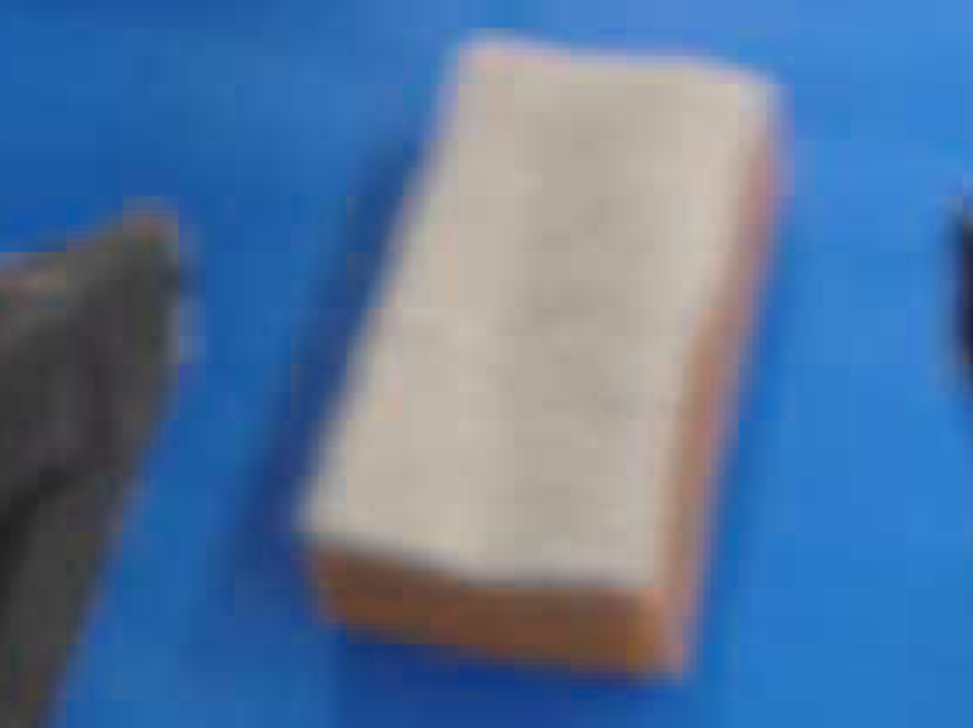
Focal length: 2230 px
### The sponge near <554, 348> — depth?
33.5 cm

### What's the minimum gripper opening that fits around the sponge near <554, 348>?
6.2 cm

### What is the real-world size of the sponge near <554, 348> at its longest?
10.1 cm

